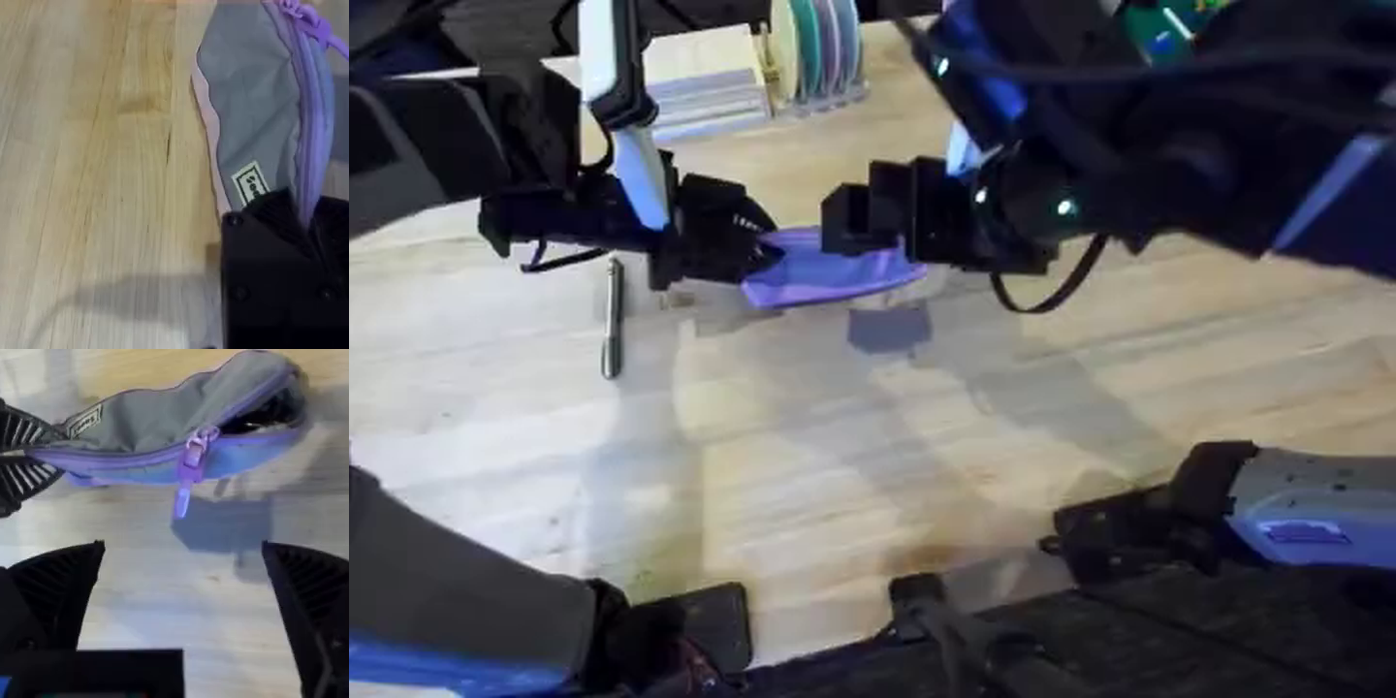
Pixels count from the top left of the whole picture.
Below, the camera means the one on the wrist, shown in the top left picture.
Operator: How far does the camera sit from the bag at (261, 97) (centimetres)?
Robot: 21.6
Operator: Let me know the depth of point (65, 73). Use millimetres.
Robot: 340
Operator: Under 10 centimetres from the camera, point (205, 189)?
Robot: no
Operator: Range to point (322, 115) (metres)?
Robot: 0.188
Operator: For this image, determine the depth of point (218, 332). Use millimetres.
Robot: 242
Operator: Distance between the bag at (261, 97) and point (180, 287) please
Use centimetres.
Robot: 14.5
